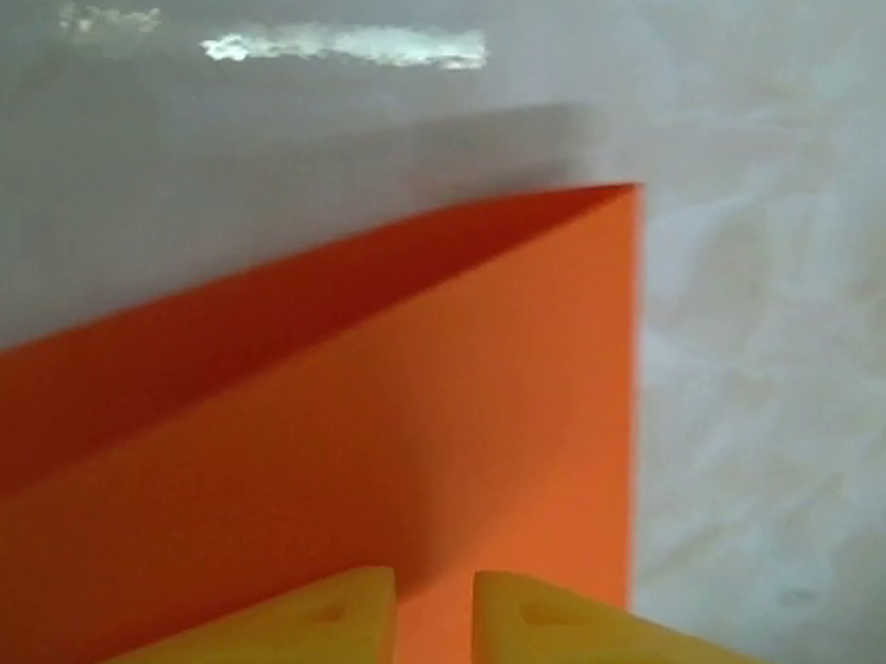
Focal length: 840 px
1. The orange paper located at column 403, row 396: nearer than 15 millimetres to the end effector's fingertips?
no
